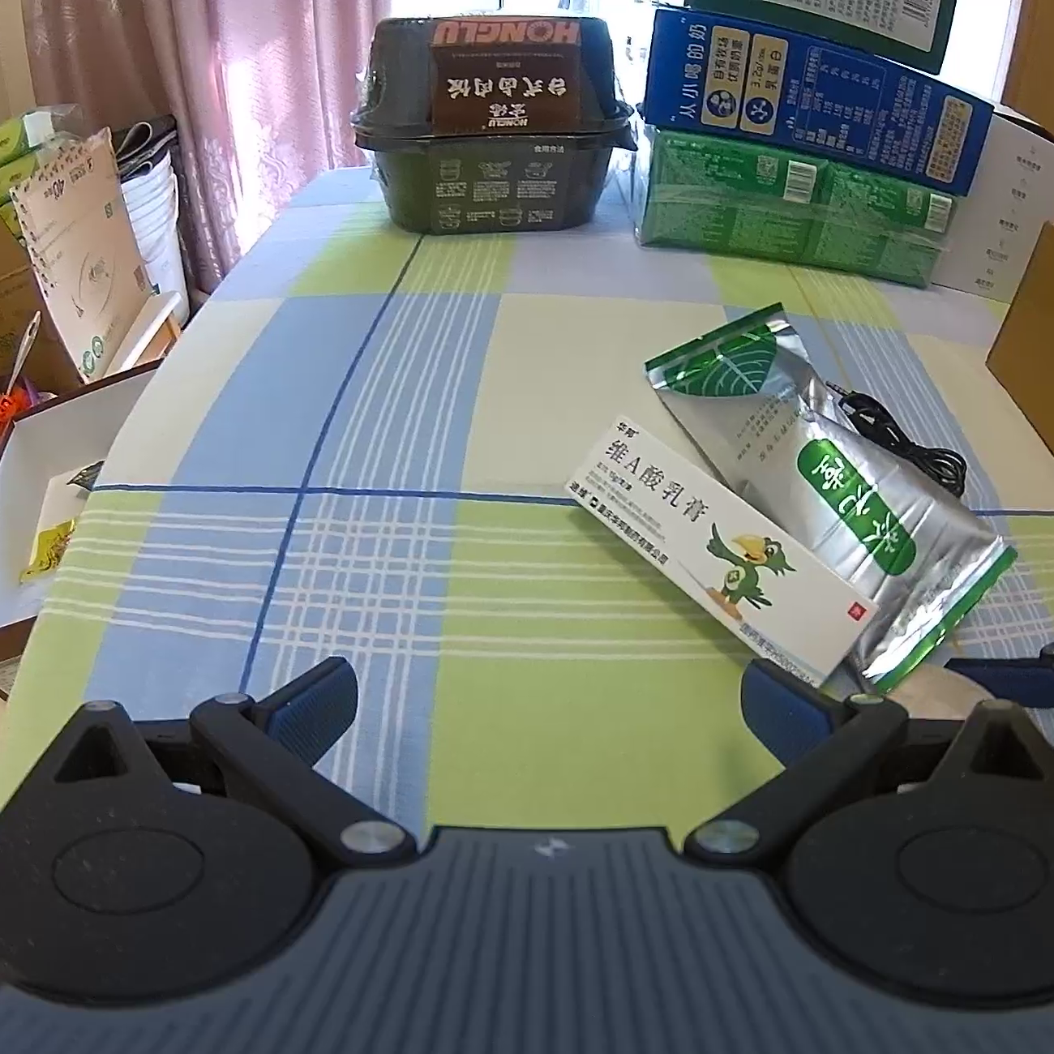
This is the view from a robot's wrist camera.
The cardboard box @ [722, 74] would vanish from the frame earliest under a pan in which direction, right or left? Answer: Left.
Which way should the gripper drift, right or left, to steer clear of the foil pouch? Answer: Left.
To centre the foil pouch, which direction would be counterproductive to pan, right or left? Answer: Left.
